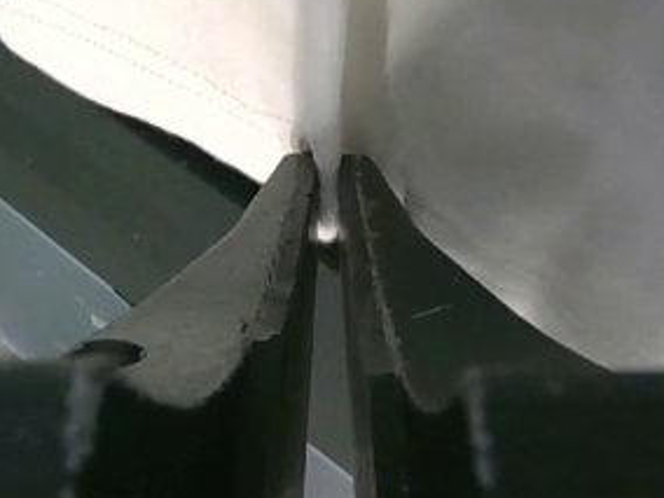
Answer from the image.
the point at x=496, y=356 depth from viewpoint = 8.4 cm
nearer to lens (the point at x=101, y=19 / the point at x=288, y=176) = the point at x=288, y=176
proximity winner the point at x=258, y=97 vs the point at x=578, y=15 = the point at x=578, y=15
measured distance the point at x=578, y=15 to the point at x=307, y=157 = 5.8 cm
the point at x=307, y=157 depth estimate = 16.1 cm
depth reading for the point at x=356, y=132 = 15.6 cm
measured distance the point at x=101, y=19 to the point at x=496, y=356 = 12.4 cm
